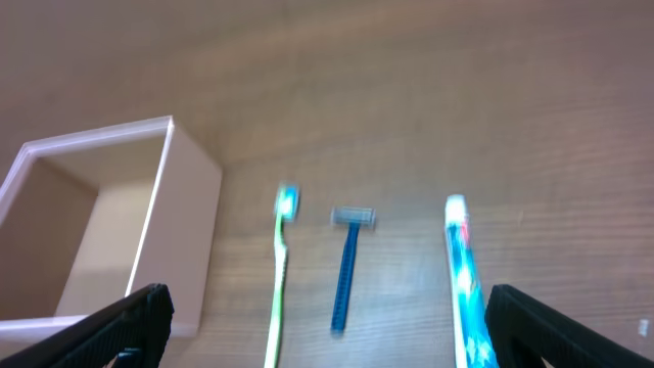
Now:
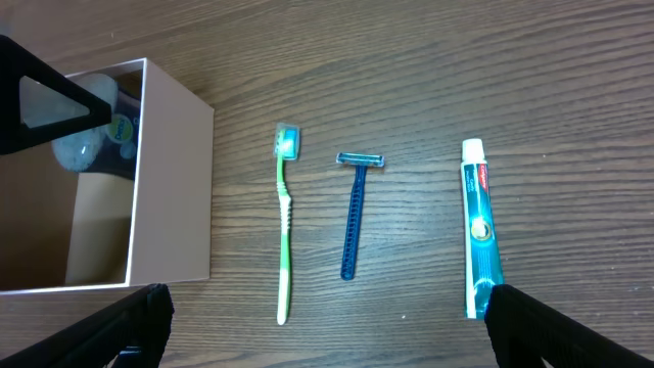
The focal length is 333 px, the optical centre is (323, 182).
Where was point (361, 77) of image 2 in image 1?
[355, 149]
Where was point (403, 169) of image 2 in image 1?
[392, 231]
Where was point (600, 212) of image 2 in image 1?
[576, 273]
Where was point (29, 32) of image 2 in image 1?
[69, 105]
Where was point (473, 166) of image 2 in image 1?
[455, 226]
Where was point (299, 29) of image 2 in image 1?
[304, 110]
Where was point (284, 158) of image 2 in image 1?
[283, 216]
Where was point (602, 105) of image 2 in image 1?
[566, 178]
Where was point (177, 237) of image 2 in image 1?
[174, 284]
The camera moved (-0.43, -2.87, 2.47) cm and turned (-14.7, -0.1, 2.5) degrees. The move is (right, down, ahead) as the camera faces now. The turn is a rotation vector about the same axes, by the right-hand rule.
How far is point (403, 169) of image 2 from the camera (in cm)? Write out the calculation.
Same point in image 1: (392, 231)
Lens distortion: small
Corrected for the turn = (392, 231) rotated by (14.7, 0.1, -2.5) degrees = (393, 142)
Disparity in y = 142 - 169 = -27 px
Pixels from centre = 142 - 182 = -40 px
Depth = (focal length * move down - pixels from centre * move ahead) / disparity = (333 * (-2.87) - (-40) * 2.47) / (-27) = (-955.71 - (-98.8)) / (-27) = -856.91 / (-27) = 31.7 cm
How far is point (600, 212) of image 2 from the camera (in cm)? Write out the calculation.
Same point in image 1: (576, 273)
Lens distortion: small
Corrected for the turn = (576, 273) rotated by (14.7, 0.1, -2.5) degrees = (571, 175)
Disparity in y = 175 - 212 = -37 px
Pixels from centre = 175 - 182 = -7 px
Depth = (focal length * move down - pixels from centre * move ahead) / disparity = (333 * (-2.87) - (-7) * 2.47) / (-37) = (-955.71 - (-17.29)) / (-37) = -938.42 / (-37) = 25.4 cm
